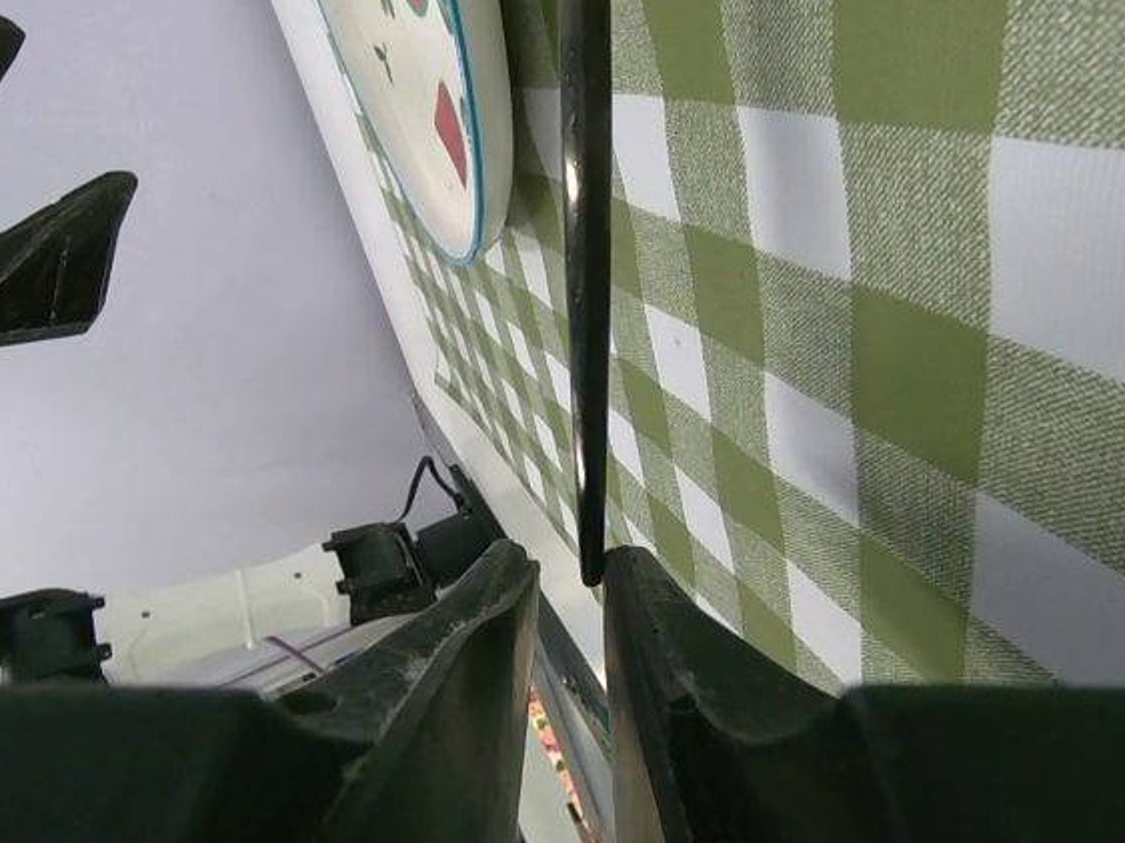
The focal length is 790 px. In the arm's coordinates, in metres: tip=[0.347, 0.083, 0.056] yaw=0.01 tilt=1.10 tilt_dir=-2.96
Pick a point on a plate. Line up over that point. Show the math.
Plate: pixel (419, 47)
Where the gripper would land: (770, 457)
Offset right in the picture ≈ -0.192 m
Offset up in the picture ≈ -0.014 m, after correcting for the viewing angle (in raw pixels, the point is above the landing spot)
Picture right, in the arm's axes = (cos(yaw), sin(yaw)) = (cos(0.01), sin(0.01)) = (1.000, 0.010)
Picture up, in the arm's axes = (-sin(yaw), cos(yaw)) = (-0.010, 1.000)
Move = offset right * picture right + offset up * picture up = -0.192 * (1.000, 0.010) + (-0.014) * (-0.010, 1.000) = (-0.192, -0.016) m
Target = tip + move = (0.347, 0.083) + (-0.192, -0.016) = (0.155, 0.067) m
Length of the move = sqrt((-0.192)^2 + (-0.016)^2) = 0.193 m
Lined up before moving (within 0.02 m)? 0.193 >= 0.02, so no
